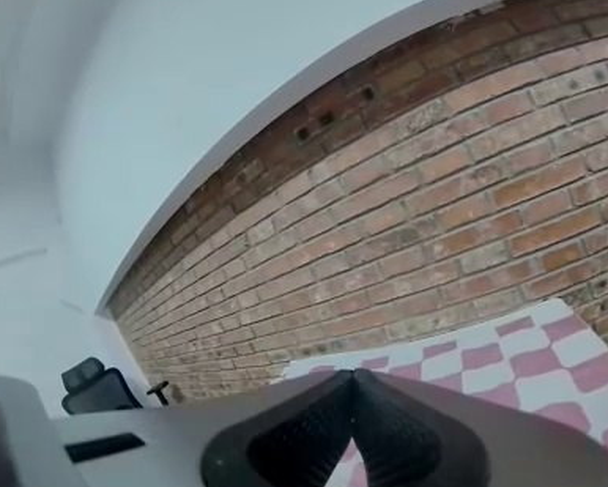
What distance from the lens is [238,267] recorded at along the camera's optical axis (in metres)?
0.821

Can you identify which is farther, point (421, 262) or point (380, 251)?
point (380, 251)

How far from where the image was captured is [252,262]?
782 mm

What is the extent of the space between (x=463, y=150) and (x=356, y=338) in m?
0.561

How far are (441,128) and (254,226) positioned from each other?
22.67 inches

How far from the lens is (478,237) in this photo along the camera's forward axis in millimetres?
432

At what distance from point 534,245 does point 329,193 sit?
0.503 m

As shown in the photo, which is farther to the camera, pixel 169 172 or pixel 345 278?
pixel 169 172

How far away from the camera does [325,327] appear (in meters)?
0.691

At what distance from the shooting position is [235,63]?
0.506m

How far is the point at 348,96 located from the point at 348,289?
0.489 m

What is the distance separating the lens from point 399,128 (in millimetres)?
478

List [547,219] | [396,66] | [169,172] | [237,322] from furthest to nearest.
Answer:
[237,322] > [169,172] > [396,66] > [547,219]

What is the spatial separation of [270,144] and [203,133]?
0.582ft

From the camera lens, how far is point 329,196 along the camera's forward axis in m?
0.598

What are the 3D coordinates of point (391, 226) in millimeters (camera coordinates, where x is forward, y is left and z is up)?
(531, -203, 42)

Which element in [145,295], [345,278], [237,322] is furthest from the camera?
[145,295]

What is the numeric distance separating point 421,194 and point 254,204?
18.71 inches

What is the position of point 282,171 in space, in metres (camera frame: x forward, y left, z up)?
(0.654, 0.062, 0.198)

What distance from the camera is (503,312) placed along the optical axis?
1.384 ft

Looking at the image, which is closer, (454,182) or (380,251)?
(454,182)

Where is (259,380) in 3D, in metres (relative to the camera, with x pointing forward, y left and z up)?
(0.928, 0.207, -0.566)

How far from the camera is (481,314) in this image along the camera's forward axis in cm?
45.2
